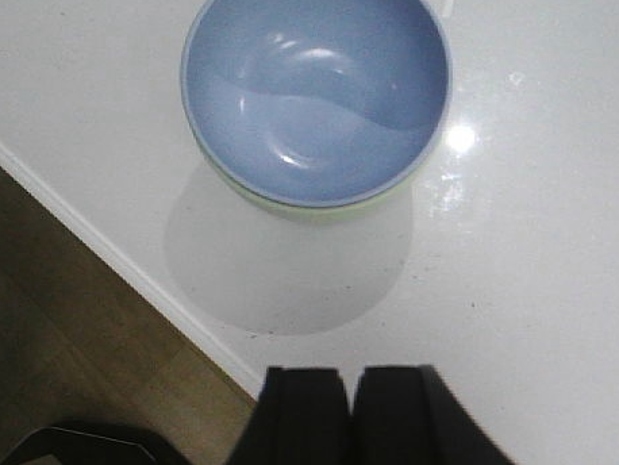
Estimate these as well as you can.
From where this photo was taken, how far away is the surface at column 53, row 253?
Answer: 123.0 cm
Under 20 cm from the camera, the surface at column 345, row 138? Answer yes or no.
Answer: no
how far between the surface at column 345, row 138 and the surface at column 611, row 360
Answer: 18.9 cm
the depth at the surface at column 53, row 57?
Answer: 43.7 cm
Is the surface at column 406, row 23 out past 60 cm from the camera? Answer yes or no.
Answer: no
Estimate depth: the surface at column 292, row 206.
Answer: 32.4 cm
